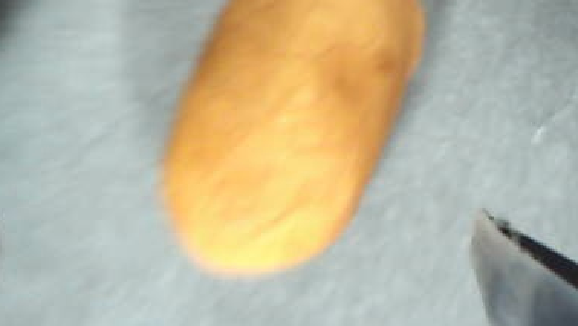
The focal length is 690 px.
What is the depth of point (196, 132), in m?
0.173
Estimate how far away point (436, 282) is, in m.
0.214
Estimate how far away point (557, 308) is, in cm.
10.5
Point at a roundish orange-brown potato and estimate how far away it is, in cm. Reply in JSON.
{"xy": [292, 97], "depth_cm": 16.2}
